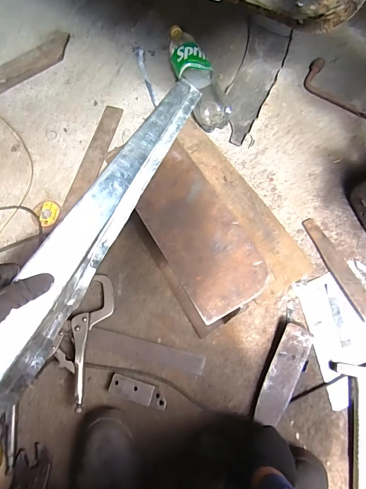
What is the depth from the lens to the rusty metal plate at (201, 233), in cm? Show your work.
Edge pixels: (161, 163), (249, 302)
Real size across the line of sight ≈ 24.8 cm
Size in the image = √((249 - 161)² + (302 - 163)²) = 165 px
Focal length ≈ 320 px
Depth = focal length · real size / size in the image = 320 · 24.8 / 165 = 48.1 cm
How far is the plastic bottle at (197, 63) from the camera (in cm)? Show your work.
Edge pixels: (172, 25), (219, 129)
Real size across the line of sight ≈ 30.1 cm
Size in the image = √((219 - 172)² + (129 - 25)²) = 114 px
Depth = focal length · real size / size in the image = 320 · 30.1 / 114 = 84.5 cm
